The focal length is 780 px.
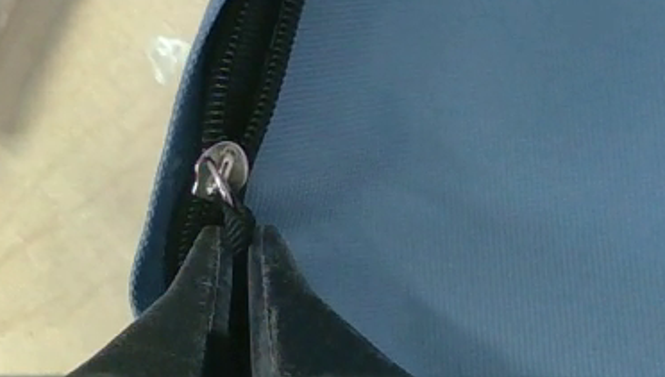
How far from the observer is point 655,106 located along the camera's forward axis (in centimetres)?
18.6

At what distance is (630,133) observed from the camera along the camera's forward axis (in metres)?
0.19

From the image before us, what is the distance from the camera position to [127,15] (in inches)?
10.84

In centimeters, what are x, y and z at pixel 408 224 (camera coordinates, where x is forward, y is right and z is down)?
(19.2, 1.8, 0.9)

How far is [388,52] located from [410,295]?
0.06 m

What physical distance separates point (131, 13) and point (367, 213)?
0.13m

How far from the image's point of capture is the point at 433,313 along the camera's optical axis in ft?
0.62

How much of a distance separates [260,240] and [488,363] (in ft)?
0.24

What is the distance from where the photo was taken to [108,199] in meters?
0.28

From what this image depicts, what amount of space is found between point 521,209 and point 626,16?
5.2cm

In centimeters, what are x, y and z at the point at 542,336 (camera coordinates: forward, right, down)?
(18.2, 4.6, 3.3)

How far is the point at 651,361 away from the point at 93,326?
184 millimetres

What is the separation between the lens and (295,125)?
0.20m

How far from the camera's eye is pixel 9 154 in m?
0.29

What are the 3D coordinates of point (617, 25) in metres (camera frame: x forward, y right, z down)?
(0.190, 0.067, -0.039)

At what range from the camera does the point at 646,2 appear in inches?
7.43

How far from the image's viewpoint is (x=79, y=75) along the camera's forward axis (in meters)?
0.28

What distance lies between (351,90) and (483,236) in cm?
4.8
